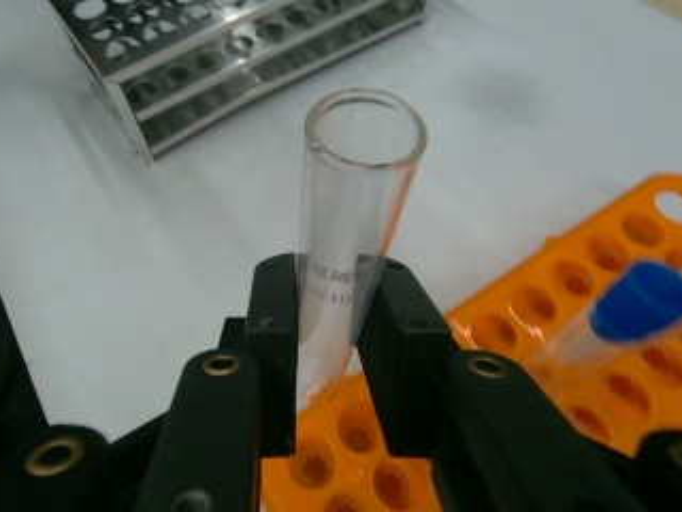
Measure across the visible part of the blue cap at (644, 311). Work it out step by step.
Real size ~ 1.5 cm
Endpoints: (625, 276), (656, 332)
Size in pixels = sqrt((656 - 625)**2 + (332 - 276)**2) = 64 px
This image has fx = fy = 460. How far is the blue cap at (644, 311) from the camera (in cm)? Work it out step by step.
Distance = focal length * real size / size in pixels = 460 * 1.5 / 64 = 10.8 cm
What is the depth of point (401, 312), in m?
0.080
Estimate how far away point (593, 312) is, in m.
0.122
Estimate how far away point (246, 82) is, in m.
0.311
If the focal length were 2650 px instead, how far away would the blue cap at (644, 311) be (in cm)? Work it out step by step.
Distance = focal length * real size / size in pixels = 2650 * 1.5 / 64 = 62.1 cm
